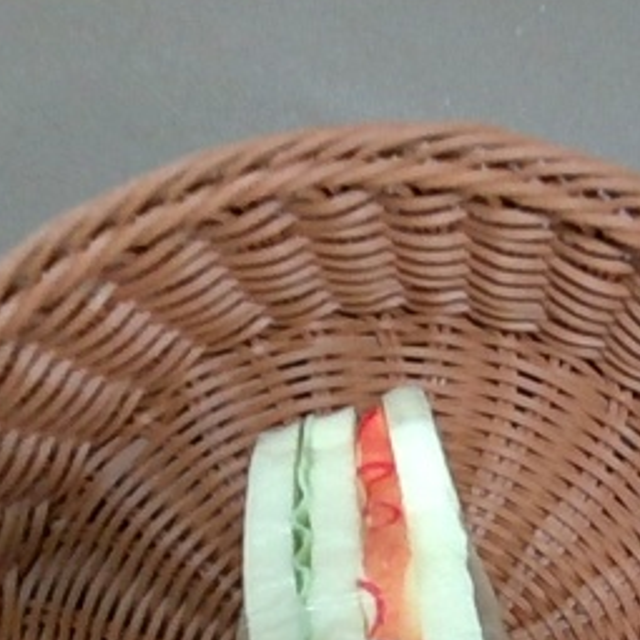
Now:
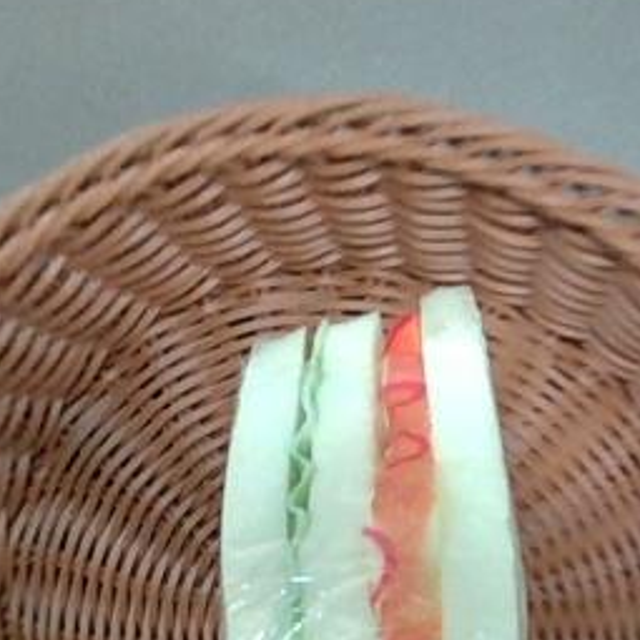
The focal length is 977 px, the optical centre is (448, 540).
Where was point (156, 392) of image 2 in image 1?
[195, 439]
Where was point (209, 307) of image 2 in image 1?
[259, 348]
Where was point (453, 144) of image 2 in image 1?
[548, 181]
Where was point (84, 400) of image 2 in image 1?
[113, 444]
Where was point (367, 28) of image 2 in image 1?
[435, 68]
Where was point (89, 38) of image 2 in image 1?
[138, 63]
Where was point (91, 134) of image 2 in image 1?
[135, 162]
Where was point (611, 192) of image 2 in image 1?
out of view
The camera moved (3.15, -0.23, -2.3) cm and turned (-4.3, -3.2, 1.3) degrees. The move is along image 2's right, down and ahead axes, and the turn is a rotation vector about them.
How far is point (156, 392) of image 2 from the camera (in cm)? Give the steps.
Same point in image 1: (195, 439)
Lens distortion: small
Corrected for the turn = (195, 439) rotated by (4.3, 3.2, -1.3) degrees = (247, 371)
Shift in x = 247 - 156 = 91 px
Pixels from centre = 247 - 448 = -201 px
Depth = (focal length * move right - pixels from centre * move ahead) / shift = (977 * 3.15 - (-201) * (-2.3)) / 91 = (3077.55 - 462.3) / 91 = 2615.25 / 91 = 28.7 cm
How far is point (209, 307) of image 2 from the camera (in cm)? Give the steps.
Same point in image 1: (259, 348)
Lens distortion: small
Corrected for the turn = (259, 348) rotated by (4.3, 3.2, -1.3) degrees = (307, 277)
Shift in x = 307 - 209 = 98 px
Pixels from centre = 307 - 448 = -141 px
Depth = (focal length * move right - pixels from centre * move ahead) / shift = (977 * 3.15 - (-141) * (-2.3)) / 98 = (3077.55 - 324.3) / 98 = 2753.25 / 98 = 28.1 cm
